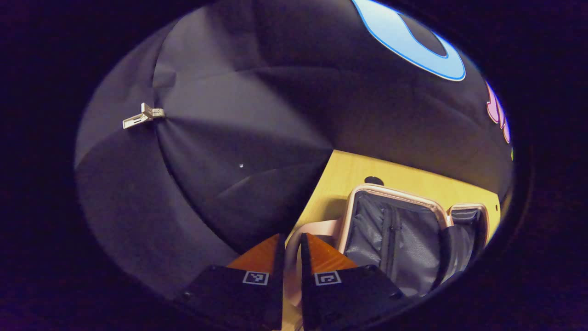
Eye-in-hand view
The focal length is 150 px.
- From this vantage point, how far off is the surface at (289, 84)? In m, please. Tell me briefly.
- The surface at (289, 84) lies at roughly 0.281 m from the camera.
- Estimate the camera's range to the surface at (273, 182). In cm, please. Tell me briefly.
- The distance from the camera to the surface at (273, 182) is 42.8 cm.
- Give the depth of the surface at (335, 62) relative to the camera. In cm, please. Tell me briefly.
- In camera coordinates, the surface at (335, 62) has a depth of 20.7 cm.
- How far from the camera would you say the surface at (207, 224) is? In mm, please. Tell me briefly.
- The range from the camera to the surface at (207, 224) is 331 mm.
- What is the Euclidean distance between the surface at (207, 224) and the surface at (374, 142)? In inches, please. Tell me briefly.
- The Euclidean distance from the surface at (207, 224) to the surface at (374, 142) measures 20.6 in.
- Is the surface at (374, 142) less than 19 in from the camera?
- yep
